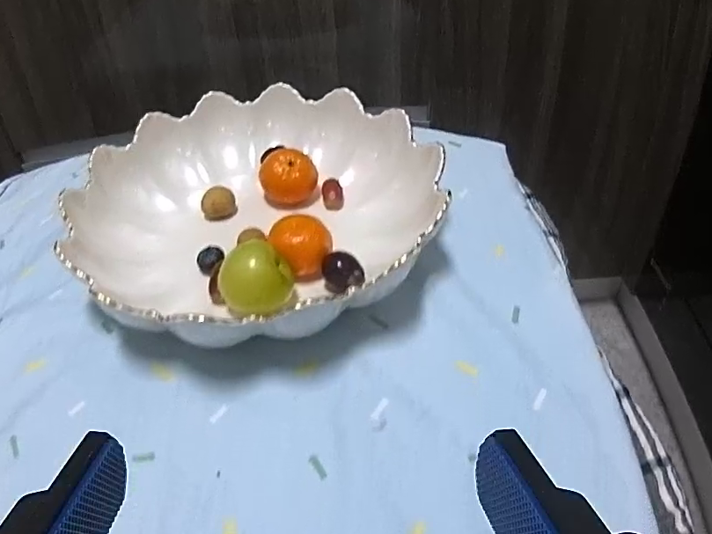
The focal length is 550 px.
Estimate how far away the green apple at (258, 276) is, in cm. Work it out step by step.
True size ≈ 4.5 cm
Endpoints: (229, 305), (281, 256)
Size in pixels = √((281 - 229)² + (305 - 256)²) = 71 px
Depth = focal length · true size / size in pixels = 550 · 4.5 / 71 = 34.9 cm
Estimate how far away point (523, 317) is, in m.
0.341
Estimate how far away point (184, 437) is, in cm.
30.9
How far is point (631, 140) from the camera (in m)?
0.681
